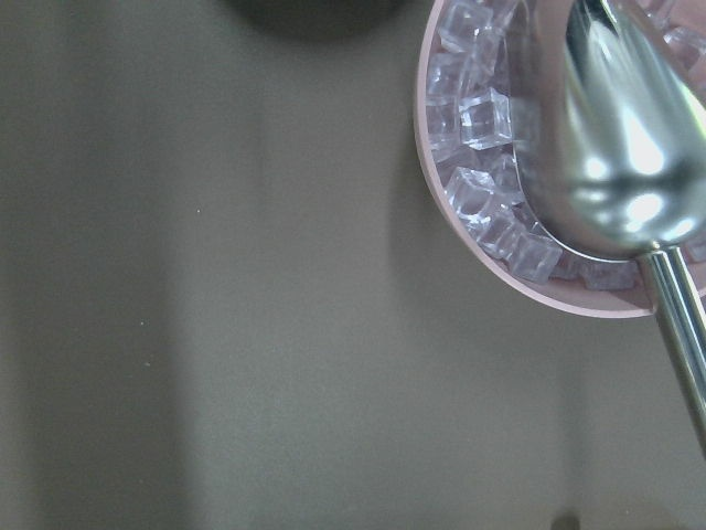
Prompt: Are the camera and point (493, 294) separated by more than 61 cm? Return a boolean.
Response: False

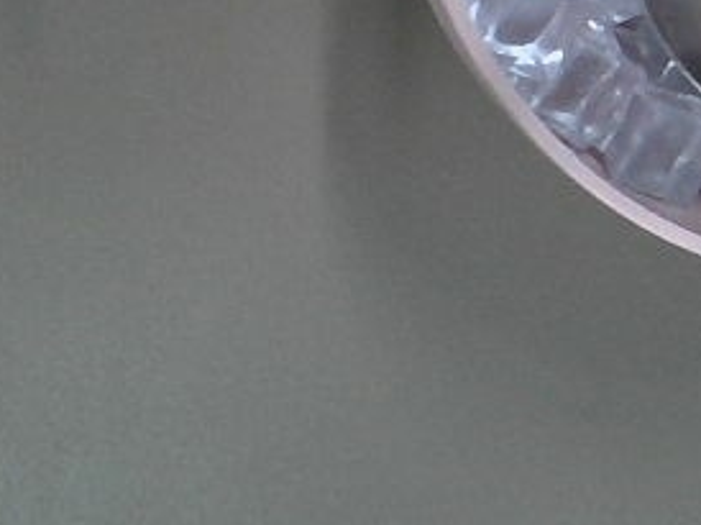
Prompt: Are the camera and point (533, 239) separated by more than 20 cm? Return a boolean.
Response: True

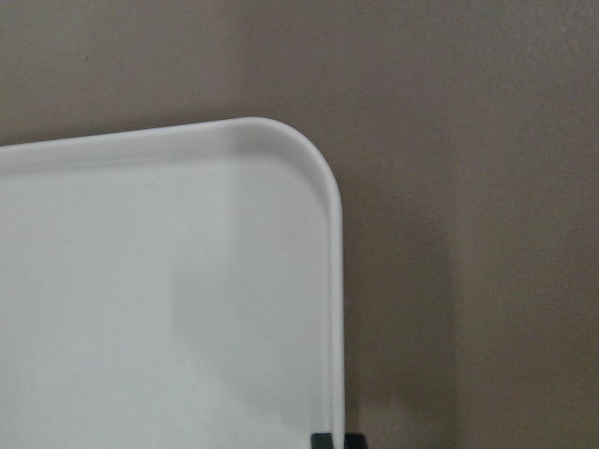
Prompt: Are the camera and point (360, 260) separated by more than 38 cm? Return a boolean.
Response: False

